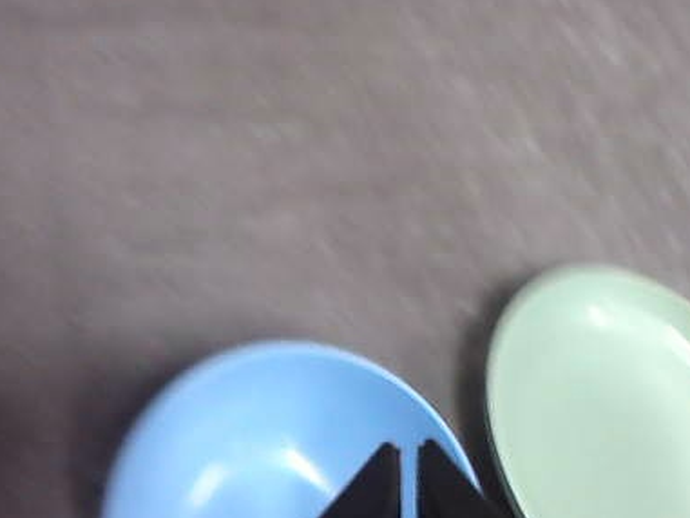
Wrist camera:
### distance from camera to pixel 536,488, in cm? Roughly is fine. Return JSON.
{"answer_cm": 38}

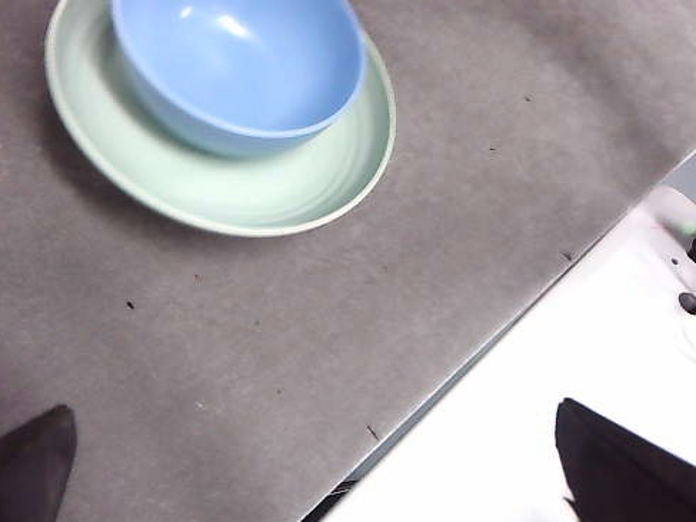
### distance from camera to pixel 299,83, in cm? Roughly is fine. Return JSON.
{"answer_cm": 47}

